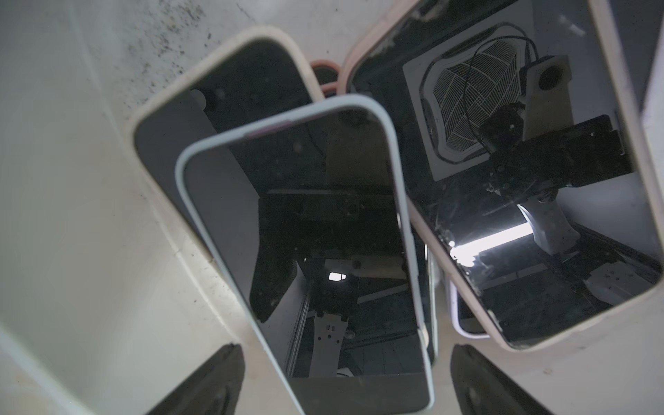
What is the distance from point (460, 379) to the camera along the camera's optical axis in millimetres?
85

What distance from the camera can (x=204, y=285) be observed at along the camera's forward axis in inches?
5.90

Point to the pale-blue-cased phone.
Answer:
(323,251)

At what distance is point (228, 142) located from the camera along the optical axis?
0.254ft

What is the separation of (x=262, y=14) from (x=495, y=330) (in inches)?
6.86

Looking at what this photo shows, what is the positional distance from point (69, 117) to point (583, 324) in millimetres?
246

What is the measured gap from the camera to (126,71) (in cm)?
11.3

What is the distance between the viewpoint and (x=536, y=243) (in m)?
0.104

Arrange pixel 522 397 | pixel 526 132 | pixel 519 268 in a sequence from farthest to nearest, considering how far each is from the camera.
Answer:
pixel 519 268
pixel 526 132
pixel 522 397

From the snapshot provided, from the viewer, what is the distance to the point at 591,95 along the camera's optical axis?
80 mm

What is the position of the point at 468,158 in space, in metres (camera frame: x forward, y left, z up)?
(0.091, -0.051, 0.022)

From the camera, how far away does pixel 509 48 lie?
78 millimetres

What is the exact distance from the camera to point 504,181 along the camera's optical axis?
0.309ft

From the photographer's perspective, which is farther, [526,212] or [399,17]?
[526,212]

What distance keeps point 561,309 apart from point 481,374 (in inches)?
2.88

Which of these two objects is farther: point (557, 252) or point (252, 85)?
point (557, 252)

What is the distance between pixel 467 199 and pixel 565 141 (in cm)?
3.9

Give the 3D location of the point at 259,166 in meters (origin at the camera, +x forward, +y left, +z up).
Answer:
(0.084, 0.029, 0.017)
